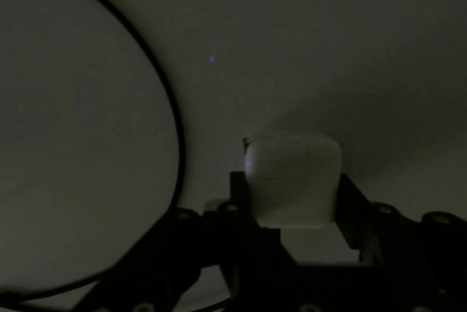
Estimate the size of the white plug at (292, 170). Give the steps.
Real size: about 4.6 cm
Endpoints: (290, 228), (294, 133)
Size in the image = sqrt((294 - 290)^2 + (228 - 133)^2) = 95 px
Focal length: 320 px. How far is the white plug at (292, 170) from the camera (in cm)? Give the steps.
Depth = focal length * real size / size in the image = 320 * 4.6 / 95 = 15.5 cm
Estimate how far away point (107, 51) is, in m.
0.170
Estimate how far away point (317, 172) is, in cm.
14.9
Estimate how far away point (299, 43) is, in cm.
16.7
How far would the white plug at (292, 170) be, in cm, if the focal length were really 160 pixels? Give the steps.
Depth = focal length * real size / size in the image = 160 * 4.6 / 95 = 7.7 cm
